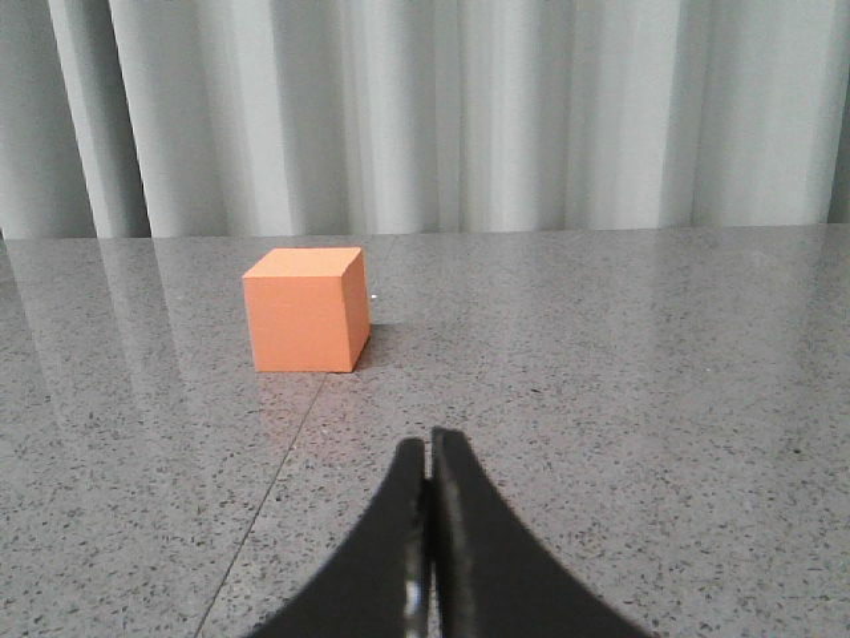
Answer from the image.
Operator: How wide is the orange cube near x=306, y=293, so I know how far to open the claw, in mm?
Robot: Roughly 79 millimeters.
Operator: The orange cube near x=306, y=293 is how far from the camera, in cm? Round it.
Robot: The orange cube near x=306, y=293 sits about 38 centimeters away.
